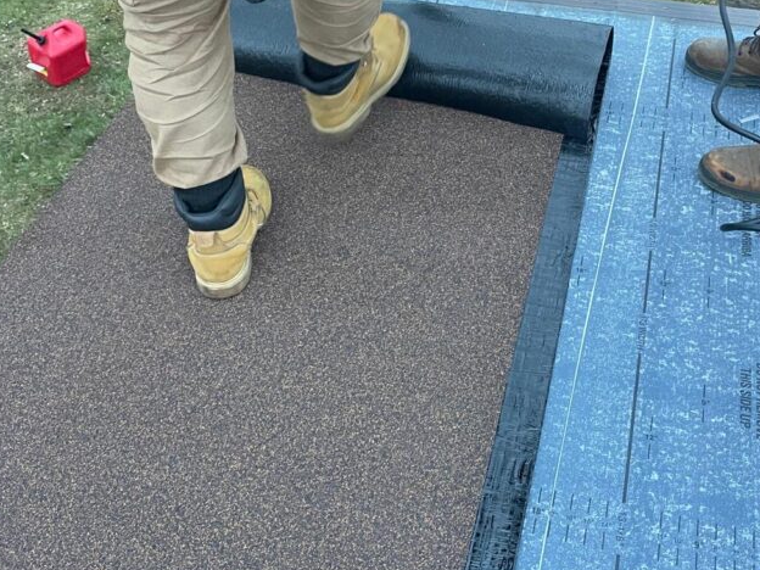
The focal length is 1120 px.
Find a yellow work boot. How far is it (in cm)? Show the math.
Position in the image: (232, 242)
Edges: (204, 295), (264, 178)
Size in the image = sqrt((264 - 204)**2 + (295 - 178)**2) = 131 px
Actual size ~ 21.2 cm
Distance from the camera = focal length * actual size / size in the image = 1120 * 21.2 / 131 = 181.3 cm
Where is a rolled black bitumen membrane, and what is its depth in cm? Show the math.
Position in the image: (460, 59)
Edges: (233, 32), (603, 77)
Size in the image = sqrt((603 - 233)**2 + (77 - 32)**2) = 373 px
Actual size ~ 70.5 cm
Distance from the camera = focal length * actual size / size in the image = 1120 * 70.5 / 373 = 211.7 cm
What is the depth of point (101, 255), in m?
1.867
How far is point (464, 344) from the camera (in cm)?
176.8
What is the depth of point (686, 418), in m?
1.668
